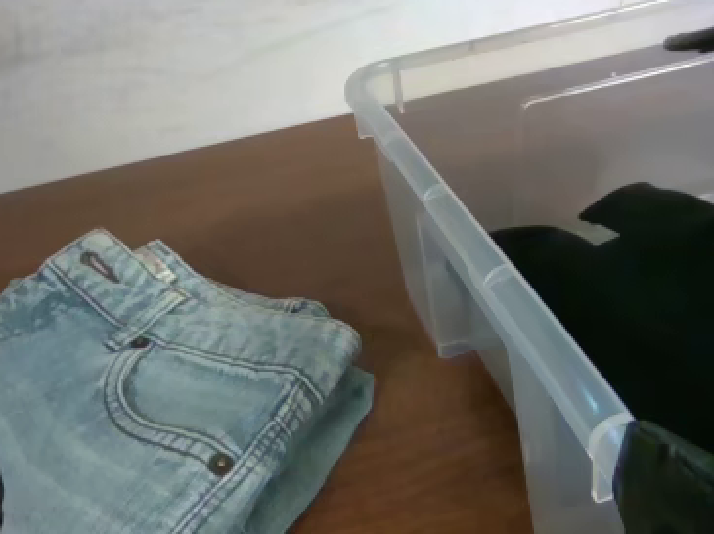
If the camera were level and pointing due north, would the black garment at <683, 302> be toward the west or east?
east
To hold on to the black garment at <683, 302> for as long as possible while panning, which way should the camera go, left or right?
right
